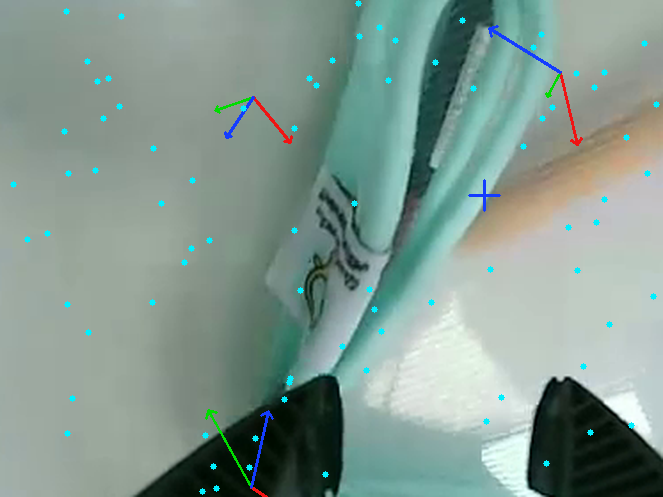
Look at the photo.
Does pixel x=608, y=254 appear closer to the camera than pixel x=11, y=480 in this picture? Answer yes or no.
Yes.
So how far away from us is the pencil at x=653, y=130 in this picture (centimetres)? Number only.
16.6
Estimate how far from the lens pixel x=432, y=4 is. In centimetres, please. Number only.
13.1
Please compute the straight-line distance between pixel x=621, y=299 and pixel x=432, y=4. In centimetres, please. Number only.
9.3
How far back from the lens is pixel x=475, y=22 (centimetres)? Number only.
15.9
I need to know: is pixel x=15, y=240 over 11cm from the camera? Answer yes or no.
Yes.
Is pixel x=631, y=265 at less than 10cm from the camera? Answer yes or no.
No.
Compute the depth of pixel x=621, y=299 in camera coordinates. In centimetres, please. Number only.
18.8
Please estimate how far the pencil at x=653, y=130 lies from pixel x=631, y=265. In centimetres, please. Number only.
3.4
